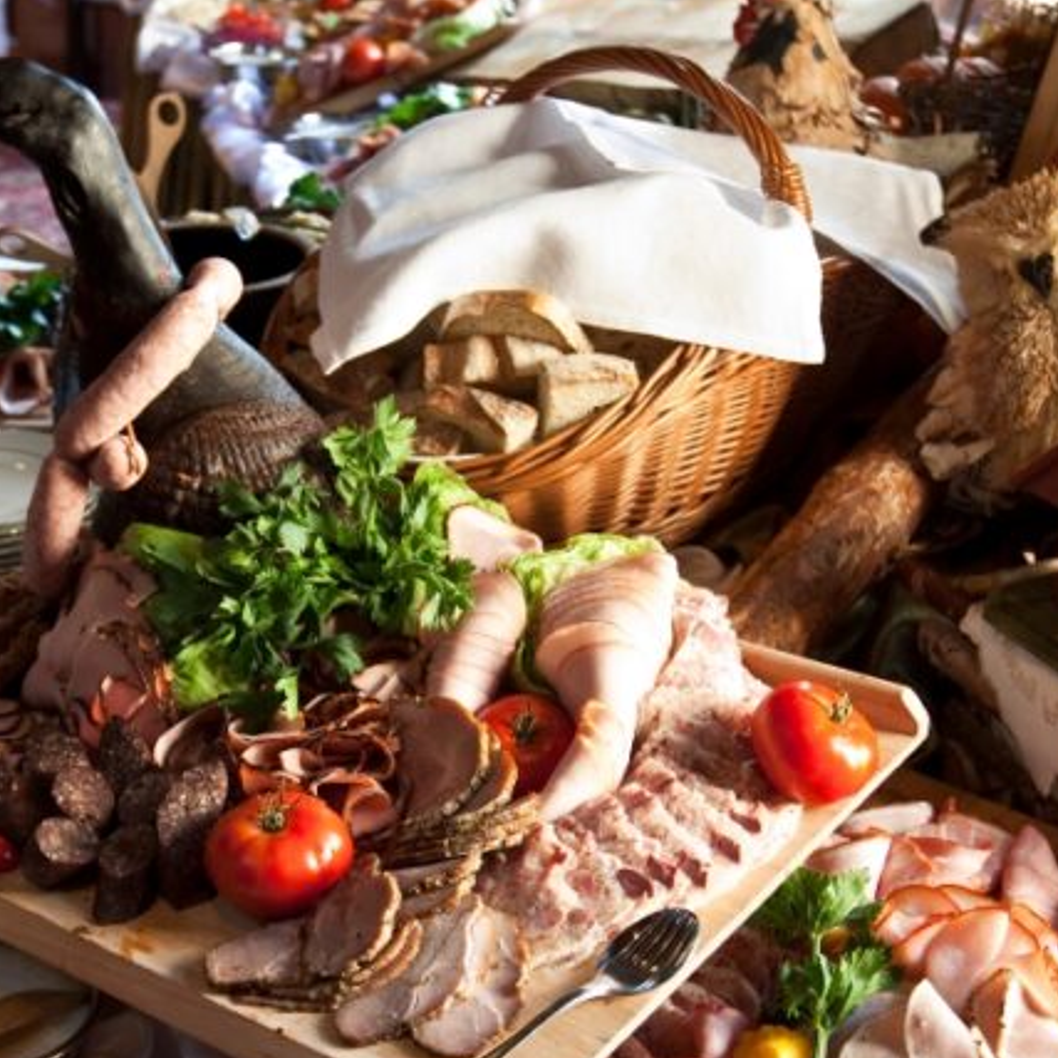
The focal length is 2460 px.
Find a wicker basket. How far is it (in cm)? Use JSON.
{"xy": [672, 402], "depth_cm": 146.5}
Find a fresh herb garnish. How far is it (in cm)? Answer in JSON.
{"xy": [308, 571], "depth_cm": 125.5}
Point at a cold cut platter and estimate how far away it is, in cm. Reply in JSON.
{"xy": [313, 1039], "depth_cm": 112.3}
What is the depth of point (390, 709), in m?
1.250
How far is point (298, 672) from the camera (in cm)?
126.8
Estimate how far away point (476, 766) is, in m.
1.187
